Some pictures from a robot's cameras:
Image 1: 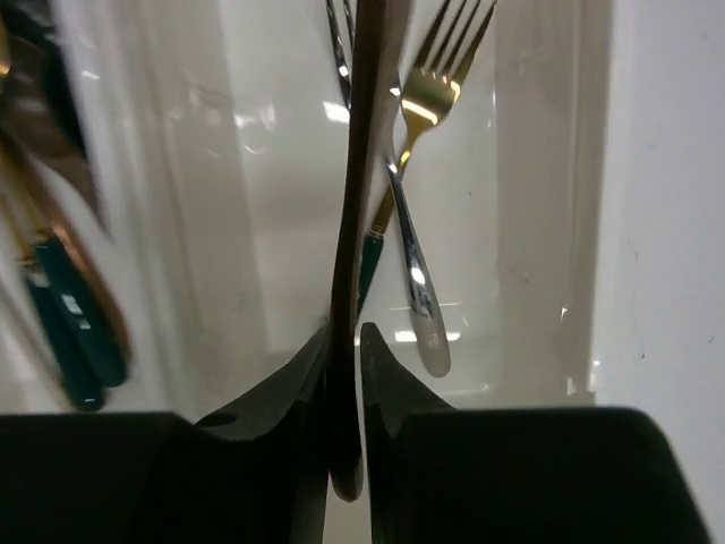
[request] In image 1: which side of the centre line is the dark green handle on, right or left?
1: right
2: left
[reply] 2
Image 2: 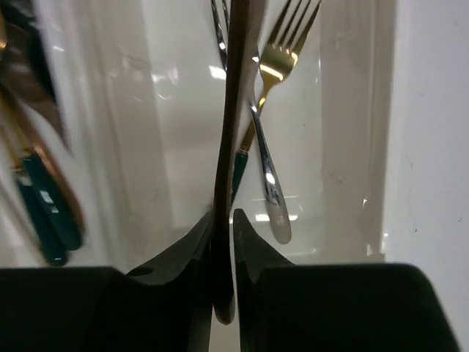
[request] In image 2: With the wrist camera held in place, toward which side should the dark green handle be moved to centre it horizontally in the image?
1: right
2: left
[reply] 1
